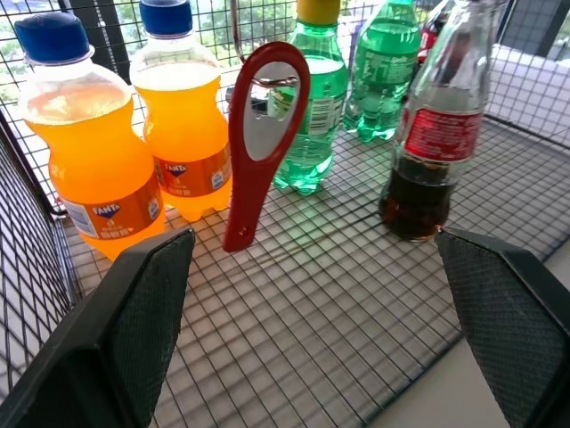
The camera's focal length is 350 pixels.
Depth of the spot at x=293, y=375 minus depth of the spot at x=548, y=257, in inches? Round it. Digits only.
-3

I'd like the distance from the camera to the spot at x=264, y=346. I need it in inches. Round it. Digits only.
9

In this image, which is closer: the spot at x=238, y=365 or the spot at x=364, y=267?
spot at x=238, y=365

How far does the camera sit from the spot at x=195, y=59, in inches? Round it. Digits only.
9

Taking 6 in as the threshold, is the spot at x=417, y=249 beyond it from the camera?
yes

